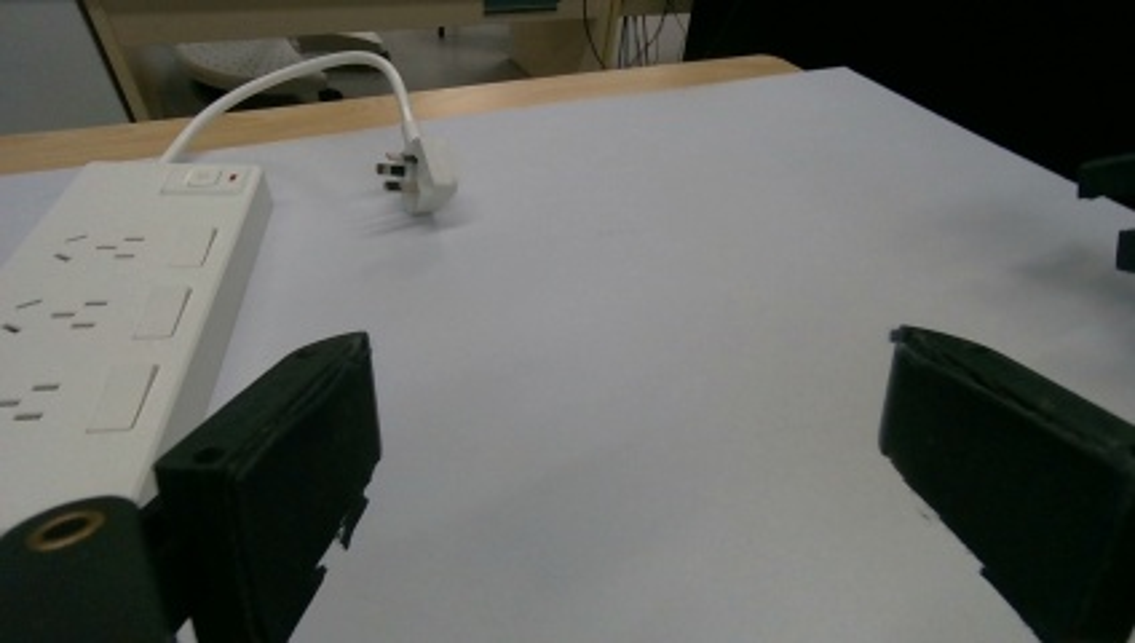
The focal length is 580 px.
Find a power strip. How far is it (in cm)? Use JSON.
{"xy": [124, 274], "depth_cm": 25.0}
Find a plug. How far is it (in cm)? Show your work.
Pixel: (418, 170)
Opposite edges: (404, 151), (446, 203)
Span in the image = sqrt((446 - 404)^2 + (203 - 151)^2) = 67 px
Actual span ≈ 3.6 cm
Depth = focal length * actual span / span in the image = 580 * 3.6 / 67 = 31.2 cm
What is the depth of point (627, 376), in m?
0.28
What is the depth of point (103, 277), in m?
0.25
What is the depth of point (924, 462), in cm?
8.4
